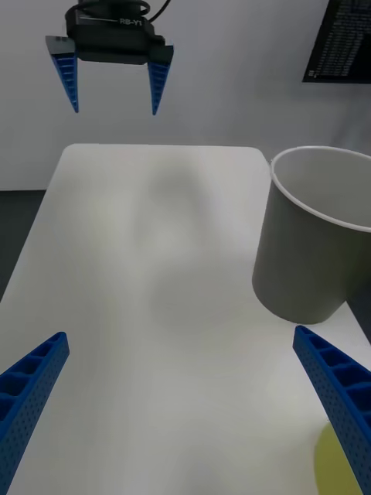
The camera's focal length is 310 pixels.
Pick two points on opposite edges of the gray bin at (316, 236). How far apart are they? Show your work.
Real size ~ 28.5 cm
Edge pixels: (311, 147), (311, 323)
Apparent size = 323 - 147 = 176 px
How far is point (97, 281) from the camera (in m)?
0.543
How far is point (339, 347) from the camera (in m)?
0.484
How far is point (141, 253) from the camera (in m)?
0.605
